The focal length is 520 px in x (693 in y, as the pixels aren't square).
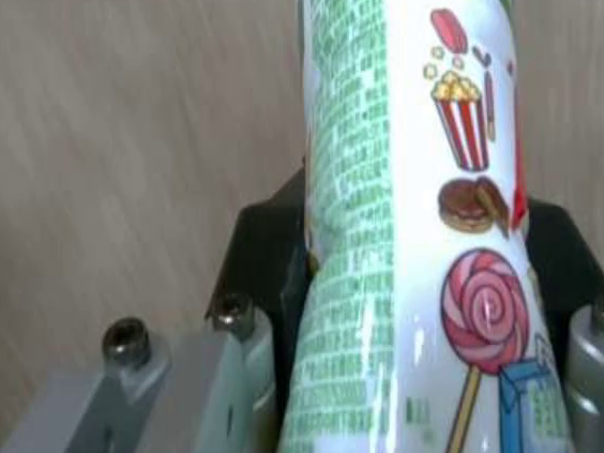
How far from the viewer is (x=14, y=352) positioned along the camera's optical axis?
16.6 cm

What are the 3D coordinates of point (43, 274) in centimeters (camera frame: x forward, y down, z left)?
(17.6, 1.2, 8.2)

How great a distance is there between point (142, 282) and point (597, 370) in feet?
0.45

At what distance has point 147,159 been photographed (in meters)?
0.19

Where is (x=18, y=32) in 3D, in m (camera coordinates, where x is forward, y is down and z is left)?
(0.219, -0.058, 0.113)

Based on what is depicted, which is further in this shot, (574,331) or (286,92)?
(286,92)

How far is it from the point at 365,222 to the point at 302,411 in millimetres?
26

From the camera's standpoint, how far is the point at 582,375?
0.08m

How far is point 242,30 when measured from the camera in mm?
219

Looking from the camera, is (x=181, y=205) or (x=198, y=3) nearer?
(x=181, y=205)

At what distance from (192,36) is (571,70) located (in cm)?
16.3

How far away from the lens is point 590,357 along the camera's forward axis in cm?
8.1

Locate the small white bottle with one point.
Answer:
(416, 259)

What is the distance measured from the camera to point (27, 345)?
166mm

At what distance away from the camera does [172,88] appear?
0.677 ft

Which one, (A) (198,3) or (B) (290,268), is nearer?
(B) (290,268)

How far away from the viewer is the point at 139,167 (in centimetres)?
19.1

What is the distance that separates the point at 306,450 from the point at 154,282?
0.339 feet
